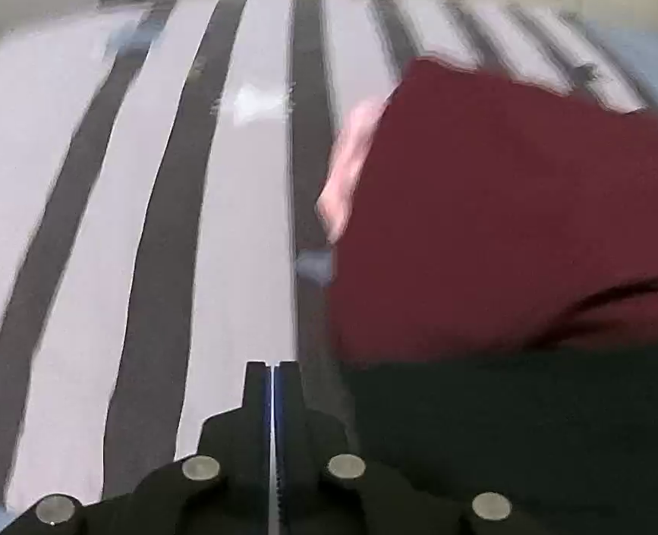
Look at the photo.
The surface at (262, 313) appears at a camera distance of 26 centimeters.
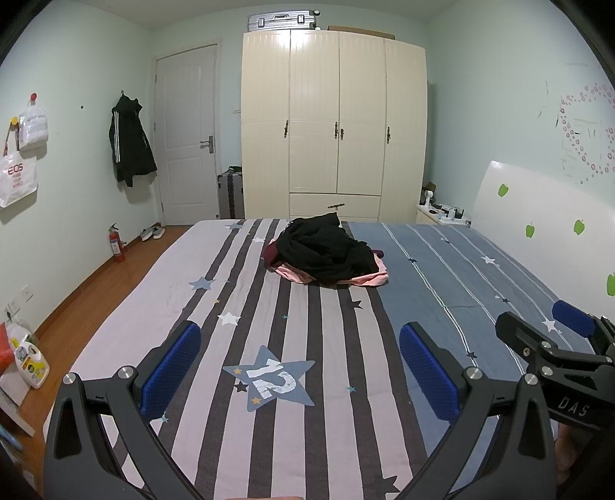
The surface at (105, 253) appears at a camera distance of 168 centimeters.
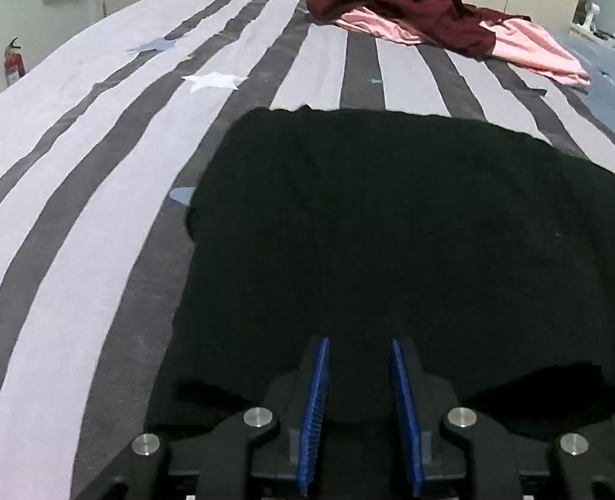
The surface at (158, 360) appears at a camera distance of 15 centimeters.
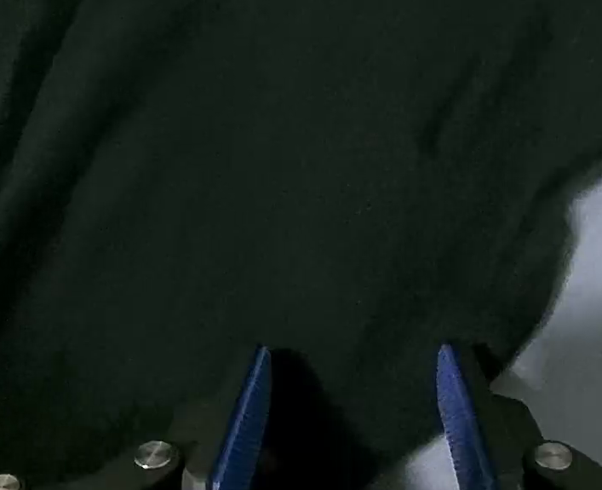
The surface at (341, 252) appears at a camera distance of 15 centimeters.
